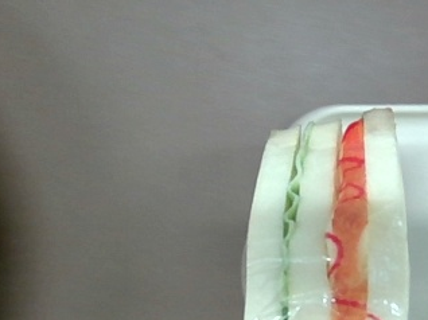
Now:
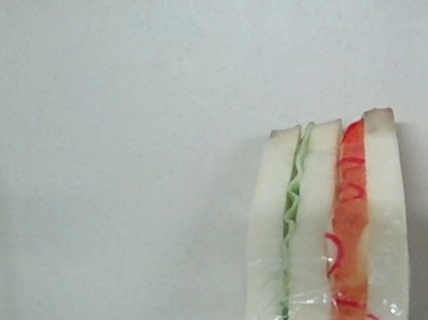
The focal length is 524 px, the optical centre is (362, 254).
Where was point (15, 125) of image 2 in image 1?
hidden
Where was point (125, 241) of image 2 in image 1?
out of view
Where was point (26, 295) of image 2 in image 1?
out of view
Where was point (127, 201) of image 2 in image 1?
[427, 298]
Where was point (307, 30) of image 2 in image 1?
out of view
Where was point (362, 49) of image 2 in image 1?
out of view
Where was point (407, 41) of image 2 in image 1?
out of view
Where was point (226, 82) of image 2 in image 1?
out of view
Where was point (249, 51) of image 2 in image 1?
out of view
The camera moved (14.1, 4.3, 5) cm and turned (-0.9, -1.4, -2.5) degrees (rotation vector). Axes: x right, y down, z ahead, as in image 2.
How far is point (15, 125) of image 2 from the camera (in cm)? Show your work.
In image 1: hidden, so can't triangulate
Estimated depth ≈ 22.1 cm
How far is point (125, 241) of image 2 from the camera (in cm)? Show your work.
In image 1: out of view, so can't triangulate
Estimated depth ≈ 22.9 cm
